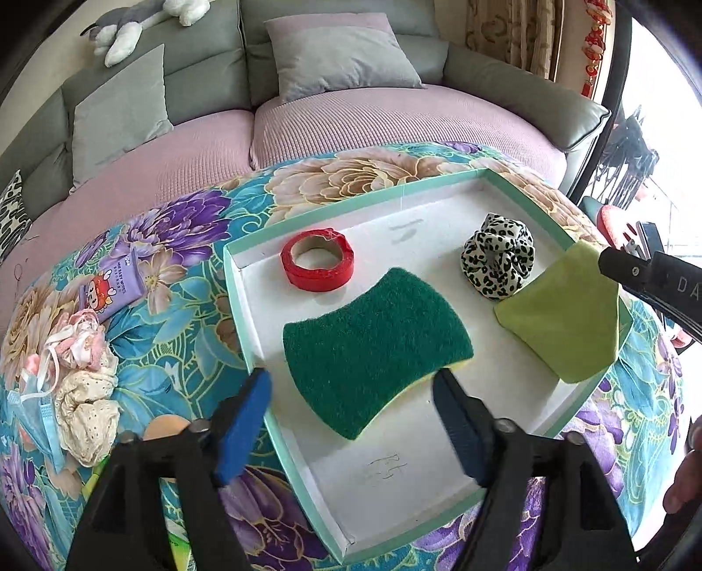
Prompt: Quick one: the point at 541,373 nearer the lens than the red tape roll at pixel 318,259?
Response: yes

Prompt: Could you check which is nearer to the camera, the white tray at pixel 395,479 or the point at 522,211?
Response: the white tray at pixel 395,479

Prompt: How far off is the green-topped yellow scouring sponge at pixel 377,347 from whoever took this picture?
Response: 0.147 meters

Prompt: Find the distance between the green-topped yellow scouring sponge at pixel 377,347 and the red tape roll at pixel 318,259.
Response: 0.105 meters

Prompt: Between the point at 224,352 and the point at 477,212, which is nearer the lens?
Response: the point at 224,352

